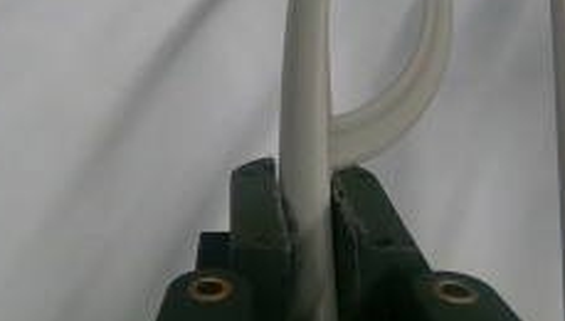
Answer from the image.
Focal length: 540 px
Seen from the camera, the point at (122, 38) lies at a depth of 26.6 centimeters.
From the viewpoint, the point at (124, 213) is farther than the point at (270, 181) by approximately 11.5 centimeters.
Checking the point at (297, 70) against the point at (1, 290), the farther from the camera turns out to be the point at (1, 290).
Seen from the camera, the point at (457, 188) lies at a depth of 24.7 centimeters.
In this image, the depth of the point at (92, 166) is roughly 23.1 centimeters.
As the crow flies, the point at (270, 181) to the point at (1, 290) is 15.1 centimeters.
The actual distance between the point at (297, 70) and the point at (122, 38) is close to 17.0 centimeters.
